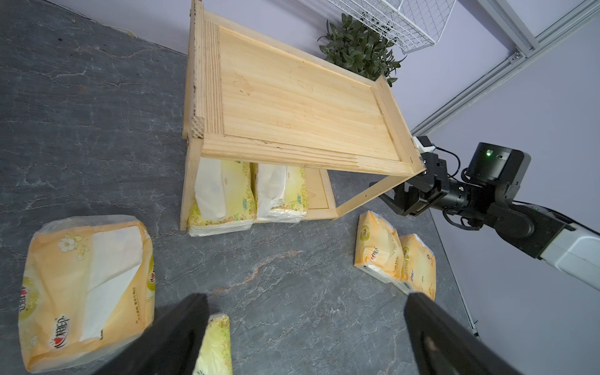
So is the lone orange pack seen at (86, 292) left of the fingers, or right of them? left
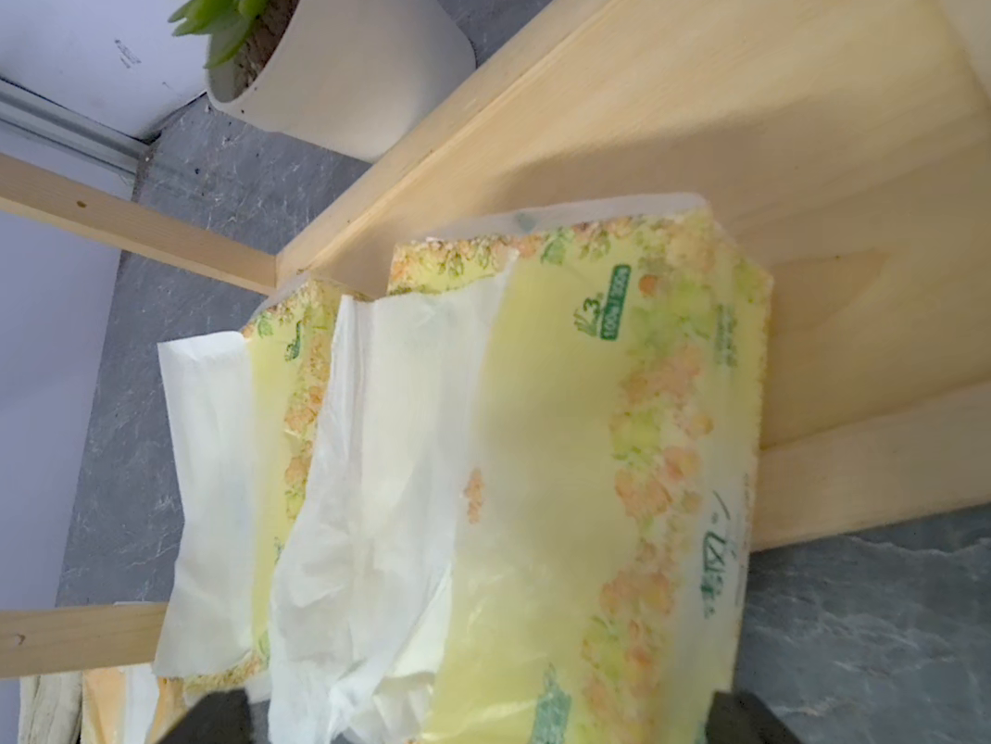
So is the small succulent pot seen at (337, 30) left of the fingers, or right of them? left
